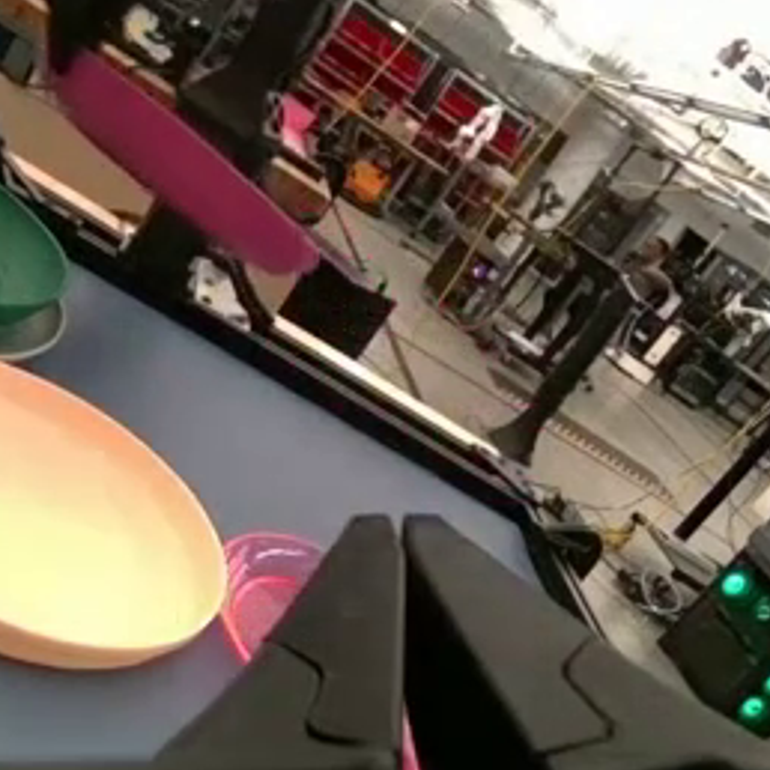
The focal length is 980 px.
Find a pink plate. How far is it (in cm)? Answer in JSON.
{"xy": [138, 132], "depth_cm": 48.2}
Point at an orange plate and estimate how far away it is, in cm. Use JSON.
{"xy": [1, 502], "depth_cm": 40.0}
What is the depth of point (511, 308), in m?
4.781
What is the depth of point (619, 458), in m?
4.387
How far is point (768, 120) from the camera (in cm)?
433.1
